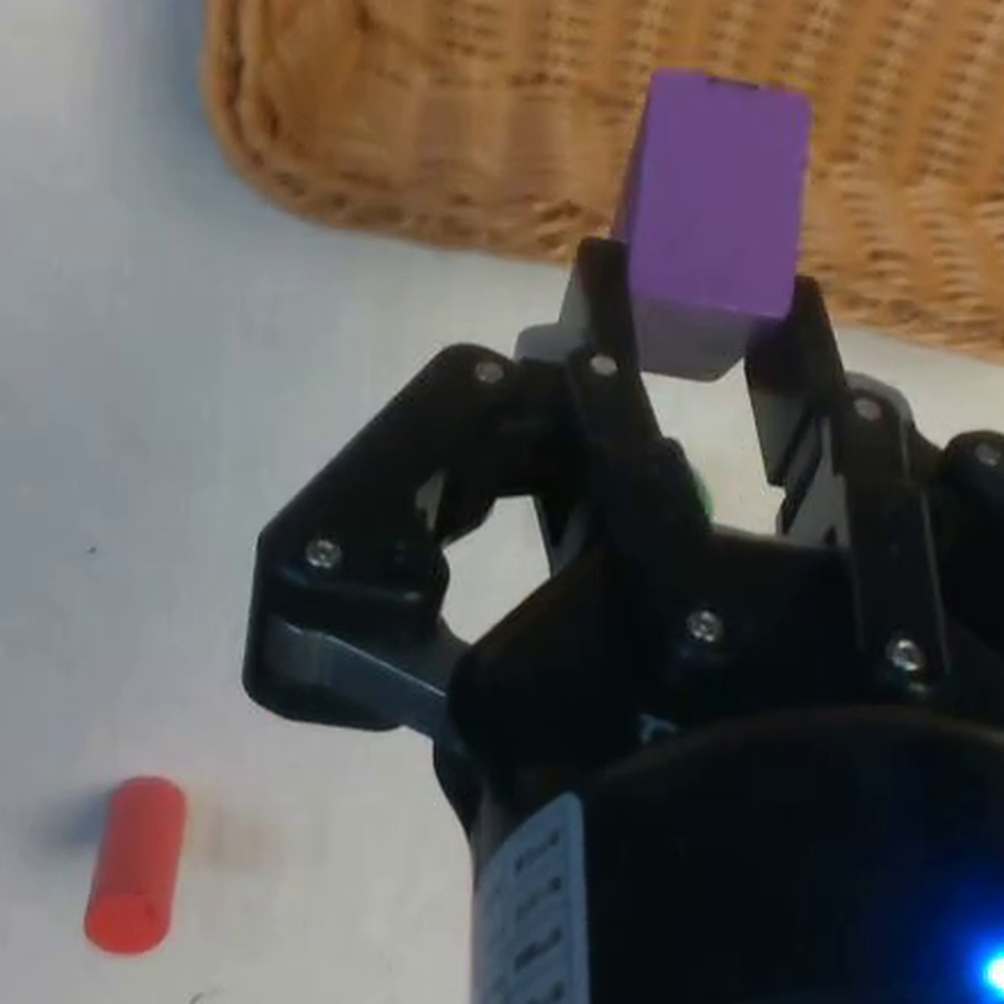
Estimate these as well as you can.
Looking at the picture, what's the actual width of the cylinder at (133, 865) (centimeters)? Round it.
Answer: Around 3 centimeters
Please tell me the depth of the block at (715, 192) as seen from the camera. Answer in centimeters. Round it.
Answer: Around 22 centimeters
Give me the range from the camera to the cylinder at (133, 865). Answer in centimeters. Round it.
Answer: Around 48 centimeters
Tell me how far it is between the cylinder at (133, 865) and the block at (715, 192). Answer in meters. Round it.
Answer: Around 0.35 meters
